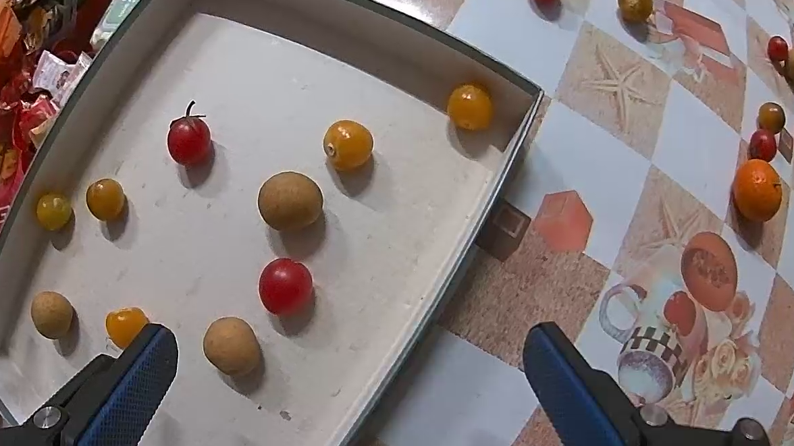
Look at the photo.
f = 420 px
Prompt: How wide do my fingers need to spread to hold the red tomato at x=285, y=283?
Response: 23 mm

Prompt: How far is the red tomato at x=285, y=283 from me, looking through this camera?
Response: 166 mm

Prompt: Looking at the brown fruit at x=289, y=198, how wide is it?
Response: 27 mm

Prompt: Tell me how far into the scene the tray at x=278, y=54 sits, measured from the camera.
Response: 209 mm

Prompt: What depth does the camera see the brown fruit at x=289, y=198 at?
Response: 169 mm

